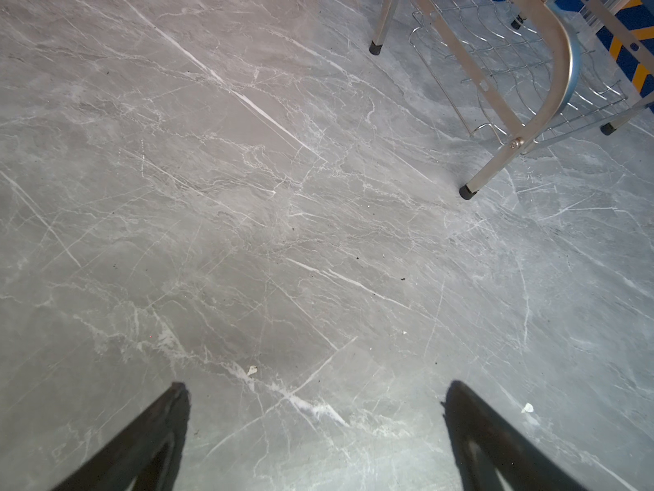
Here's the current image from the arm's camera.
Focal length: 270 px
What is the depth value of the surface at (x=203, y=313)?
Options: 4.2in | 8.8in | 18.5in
8.8in
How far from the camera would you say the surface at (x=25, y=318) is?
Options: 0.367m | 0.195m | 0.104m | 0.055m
0.195m
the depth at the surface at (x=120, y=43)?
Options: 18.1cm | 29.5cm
29.5cm
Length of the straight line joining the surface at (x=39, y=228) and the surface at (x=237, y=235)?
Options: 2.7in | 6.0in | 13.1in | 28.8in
6.0in
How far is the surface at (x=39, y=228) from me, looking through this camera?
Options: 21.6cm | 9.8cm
21.6cm
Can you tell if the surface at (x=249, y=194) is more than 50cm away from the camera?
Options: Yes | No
No
